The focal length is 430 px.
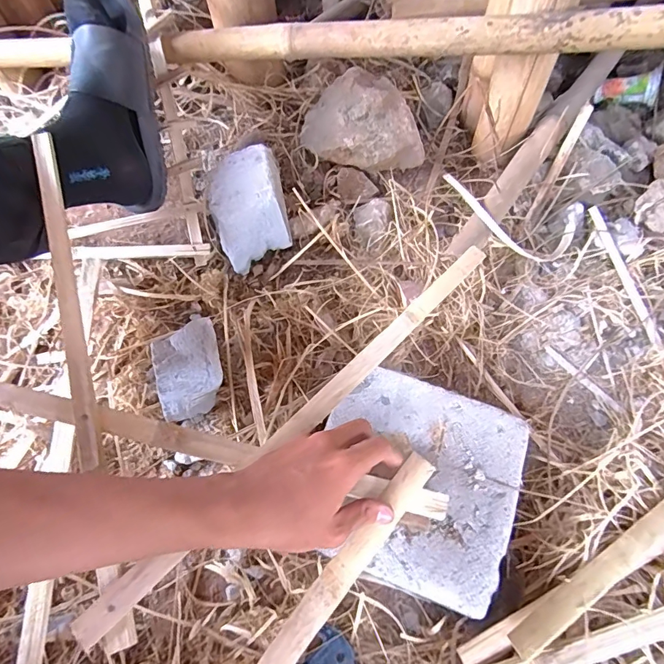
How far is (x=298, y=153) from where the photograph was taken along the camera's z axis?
0.72 metres

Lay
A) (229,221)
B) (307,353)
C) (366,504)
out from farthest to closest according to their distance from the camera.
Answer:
(229,221) → (307,353) → (366,504)

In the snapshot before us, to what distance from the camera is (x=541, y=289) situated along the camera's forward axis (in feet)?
2.04

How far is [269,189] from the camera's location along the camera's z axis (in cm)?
58.5

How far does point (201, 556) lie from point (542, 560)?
0.36 meters

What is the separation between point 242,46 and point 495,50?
1.104ft

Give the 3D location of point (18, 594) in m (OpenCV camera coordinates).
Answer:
(-0.321, 0.270, 0.438)

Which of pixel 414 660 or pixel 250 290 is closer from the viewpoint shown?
pixel 414 660

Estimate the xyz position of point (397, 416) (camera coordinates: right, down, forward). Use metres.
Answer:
(0.069, 0.089, 0.450)

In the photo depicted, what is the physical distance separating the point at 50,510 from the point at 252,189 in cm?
45.3

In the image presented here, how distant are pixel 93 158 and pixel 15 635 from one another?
0.52m

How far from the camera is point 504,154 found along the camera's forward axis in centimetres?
69.4

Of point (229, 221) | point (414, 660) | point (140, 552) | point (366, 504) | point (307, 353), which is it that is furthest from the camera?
point (229, 221)

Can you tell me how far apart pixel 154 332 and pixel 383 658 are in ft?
1.47

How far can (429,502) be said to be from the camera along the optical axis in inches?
14.98

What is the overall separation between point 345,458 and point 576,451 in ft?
1.11

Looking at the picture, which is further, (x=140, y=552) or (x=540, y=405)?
(x=540, y=405)

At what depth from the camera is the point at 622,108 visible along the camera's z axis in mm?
814

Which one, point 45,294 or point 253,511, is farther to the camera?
point 45,294

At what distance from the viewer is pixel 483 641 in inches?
15.41

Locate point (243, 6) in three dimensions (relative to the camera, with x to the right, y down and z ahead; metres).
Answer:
(-0.138, -0.506, 0.664)

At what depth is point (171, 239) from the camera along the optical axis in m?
0.67

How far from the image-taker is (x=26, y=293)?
600 mm
